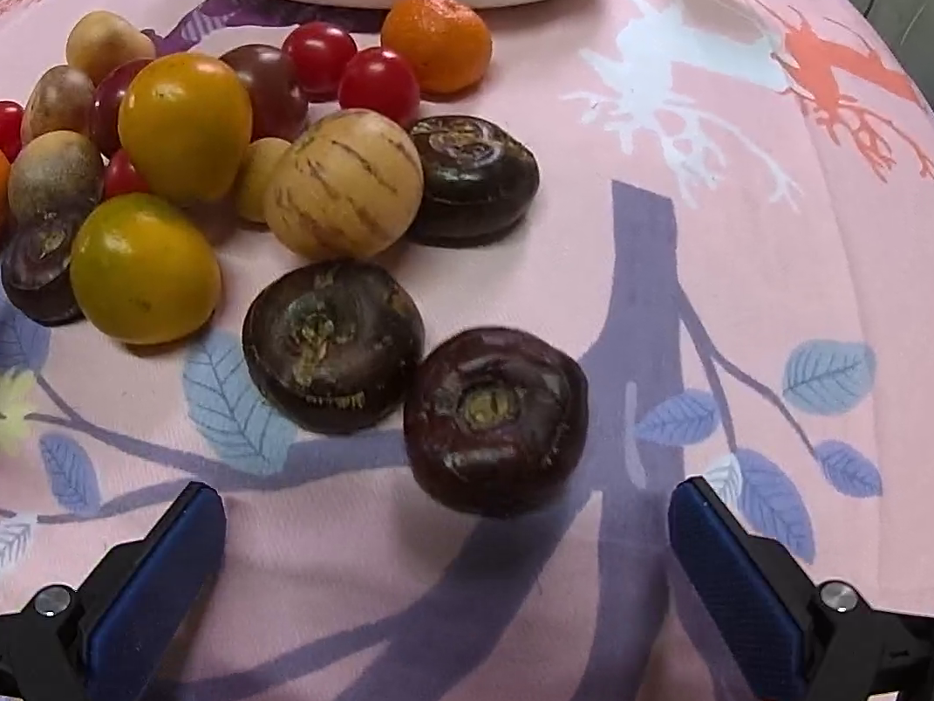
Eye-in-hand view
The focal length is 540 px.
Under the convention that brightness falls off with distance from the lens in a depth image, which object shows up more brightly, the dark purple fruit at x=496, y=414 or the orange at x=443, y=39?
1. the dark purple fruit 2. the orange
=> 1. the dark purple fruit
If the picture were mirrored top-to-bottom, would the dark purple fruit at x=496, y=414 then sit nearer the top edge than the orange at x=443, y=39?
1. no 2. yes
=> 2. yes
